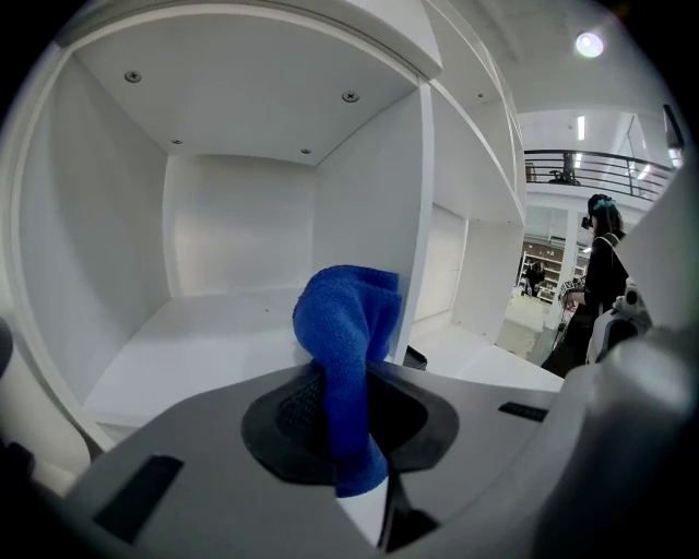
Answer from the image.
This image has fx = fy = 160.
(1) Estimate depth: point <294, 249>.
Solution: 297 millimetres
(2) What's the range from the camera to the blue cloth @ <346, 353>?
Solution: 91 millimetres
(3) Tell me which of point <488, 268> and point <333, 131> sits nearer to the lens.
Solution: Point <333, 131>
(4) What is the distance between the camera and point <294, 198>?
Solution: 272 millimetres
